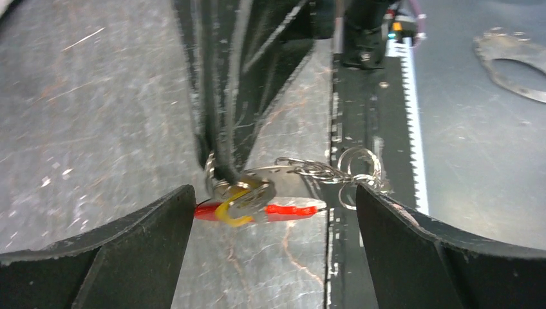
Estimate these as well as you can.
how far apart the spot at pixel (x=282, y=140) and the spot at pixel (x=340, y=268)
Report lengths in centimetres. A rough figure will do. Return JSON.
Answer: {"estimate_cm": 18}
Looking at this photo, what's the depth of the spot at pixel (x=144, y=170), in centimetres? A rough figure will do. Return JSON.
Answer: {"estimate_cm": 35}
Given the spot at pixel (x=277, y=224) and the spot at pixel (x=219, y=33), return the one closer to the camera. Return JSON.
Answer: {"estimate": "spot at pixel (x=219, y=33)"}
